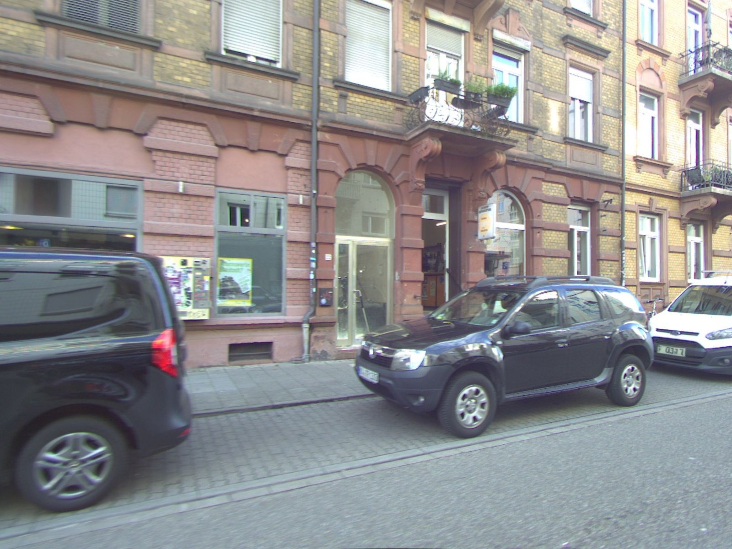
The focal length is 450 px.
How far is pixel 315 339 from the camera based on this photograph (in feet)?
28.8

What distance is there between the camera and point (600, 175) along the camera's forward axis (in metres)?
12.4

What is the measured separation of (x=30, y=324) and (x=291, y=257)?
5.71 meters

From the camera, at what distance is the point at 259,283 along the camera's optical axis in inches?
342

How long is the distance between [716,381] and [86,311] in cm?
853

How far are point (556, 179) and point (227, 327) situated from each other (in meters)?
9.06

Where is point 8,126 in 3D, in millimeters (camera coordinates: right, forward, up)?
(-5334, 7166, 2121)

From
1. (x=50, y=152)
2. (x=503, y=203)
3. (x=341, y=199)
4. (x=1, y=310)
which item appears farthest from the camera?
(x=341, y=199)

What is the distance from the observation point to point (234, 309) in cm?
836

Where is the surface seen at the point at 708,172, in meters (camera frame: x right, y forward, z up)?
(10.76, 13.43, 3.09)

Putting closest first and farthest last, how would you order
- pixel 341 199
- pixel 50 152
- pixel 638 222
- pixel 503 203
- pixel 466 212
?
pixel 50 152 < pixel 466 212 < pixel 503 203 < pixel 341 199 < pixel 638 222

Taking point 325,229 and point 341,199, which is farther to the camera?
point 341,199

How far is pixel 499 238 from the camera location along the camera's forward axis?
1195 centimetres

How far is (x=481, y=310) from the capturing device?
6652 mm

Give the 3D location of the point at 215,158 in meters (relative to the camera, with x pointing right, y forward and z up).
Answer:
(-2.68, 8.32, 2.01)

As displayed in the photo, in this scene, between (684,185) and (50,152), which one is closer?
(50,152)

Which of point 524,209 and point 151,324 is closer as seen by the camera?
point 151,324

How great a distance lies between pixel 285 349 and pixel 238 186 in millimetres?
3023

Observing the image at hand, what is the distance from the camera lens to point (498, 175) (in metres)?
10.9

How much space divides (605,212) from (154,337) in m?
12.7

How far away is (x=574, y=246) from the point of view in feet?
46.0

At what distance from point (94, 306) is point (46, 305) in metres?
0.28

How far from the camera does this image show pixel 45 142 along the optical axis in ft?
24.1
